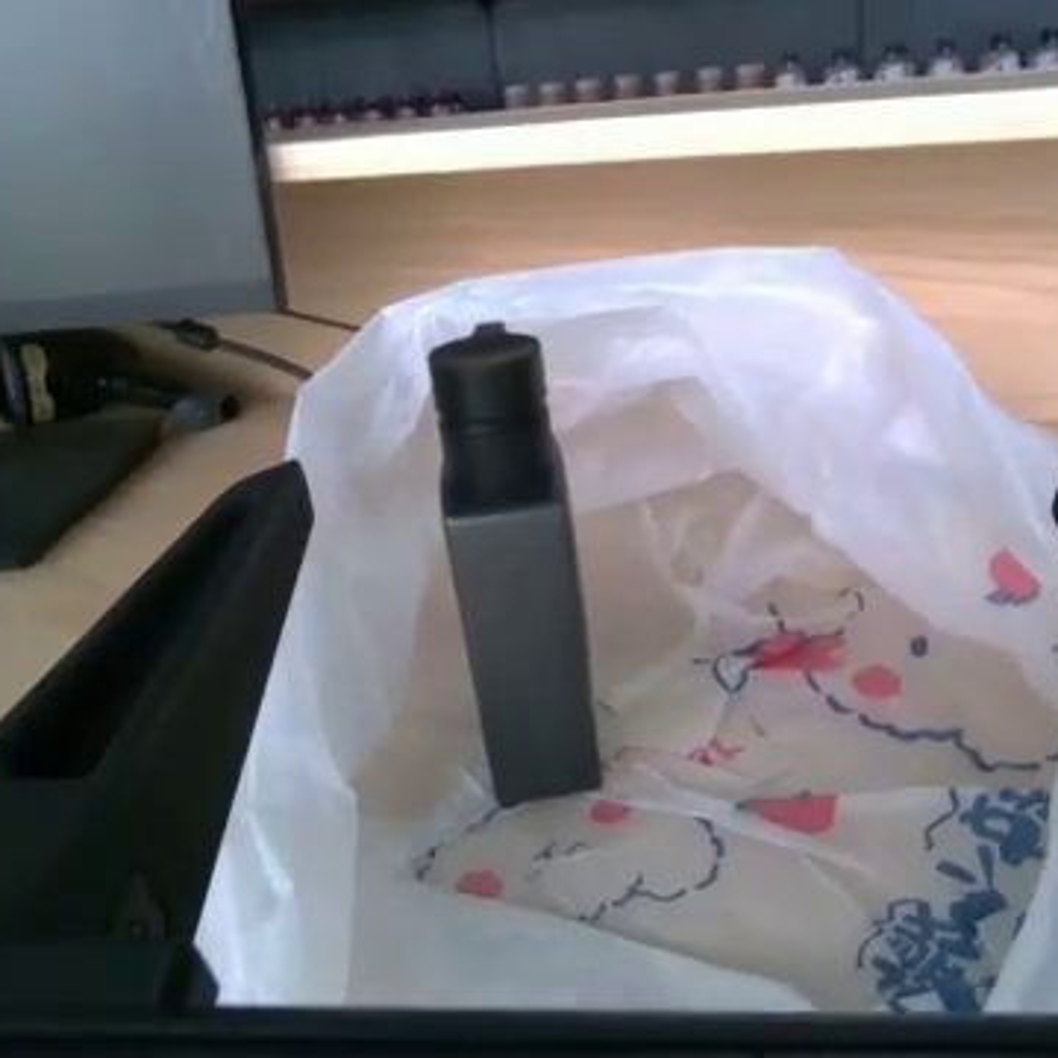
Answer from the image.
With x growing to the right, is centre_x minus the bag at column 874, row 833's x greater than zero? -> no
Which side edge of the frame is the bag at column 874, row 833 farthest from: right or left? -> left
